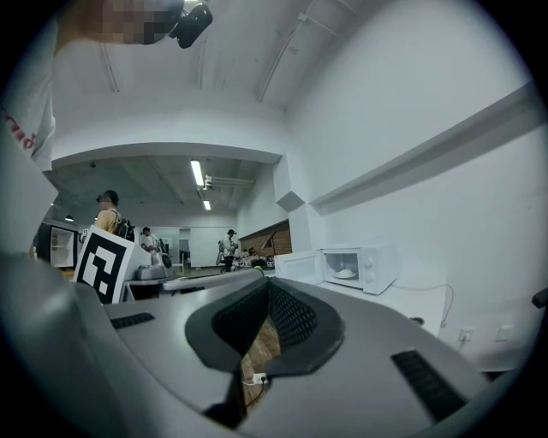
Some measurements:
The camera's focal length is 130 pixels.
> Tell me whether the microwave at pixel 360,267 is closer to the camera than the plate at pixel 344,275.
yep
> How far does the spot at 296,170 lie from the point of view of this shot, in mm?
1434
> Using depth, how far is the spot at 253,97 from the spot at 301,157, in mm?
1378
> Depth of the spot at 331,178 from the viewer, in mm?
1055
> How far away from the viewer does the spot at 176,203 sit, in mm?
5471
